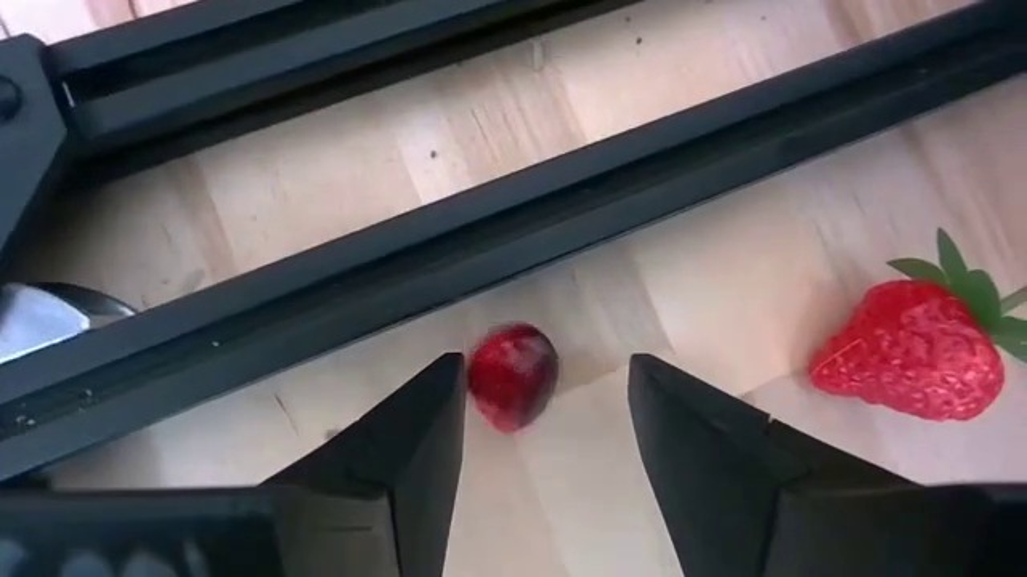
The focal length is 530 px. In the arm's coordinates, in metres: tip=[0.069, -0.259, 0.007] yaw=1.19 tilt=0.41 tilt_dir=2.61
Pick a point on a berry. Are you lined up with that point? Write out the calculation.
Berry: at (514, 374)
Where the gripper would land: (556, 373)
Gap right in the picture ~ -0.010 m
Gap up in the picture ~ 0.000 m
Picture right, in the arm's axes = (cos(yaw), sin(yaw)) = (cos(1.19), sin(1.19)) = (0.372, 0.928)
Picture up, in the arm's axes = (-sin(yaw), cos(yaw)) = (-0.928, 0.372)
Move = gap right * picture right + gap up * picture up = -0.010 * (0.372, 0.928) + 0.000 * (-0.928, 0.372) = (-0.004, -0.009) m
New position = tip + move = (0.069, -0.259) + (-0.004, -0.009) = (0.065, -0.268) m
Distance to move = sqrt((-0.004)**2 + (-0.009)**2) = 0.010 m
Lined up (within 0.02 m)? 0.010 < 0.02, so yes
